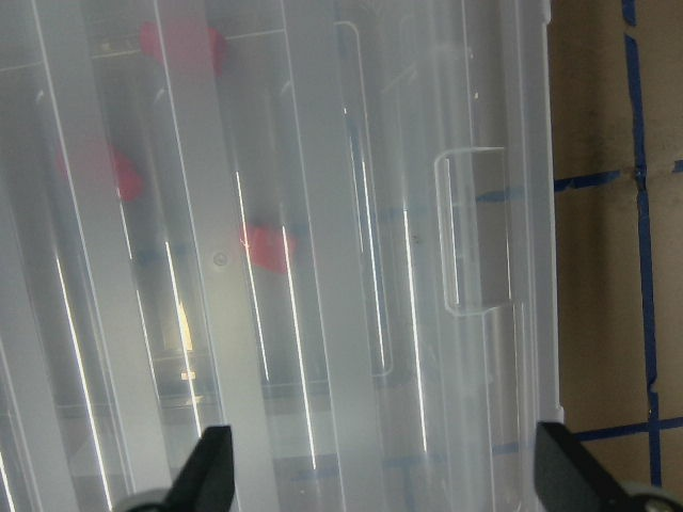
The range from the camera to point (577, 189) is 426 millimeters.
Of point (652, 47) and point (615, 456), the one nearer the lens is point (652, 47).
Point (203, 422) and point (652, 47) are 459 millimeters apart.
The scene depth at point (203, 422) is 345 millimeters.
The Euclidean distance from point (577, 189) to point (560, 237) measures 44 millimeters.
Taking depth into account, point (615, 456) and point (571, 330) are 137 millimeters apart.
The camera is separated from point (571, 330) by 450 millimeters.
Point (560, 237) is at a depth of 434 millimeters.
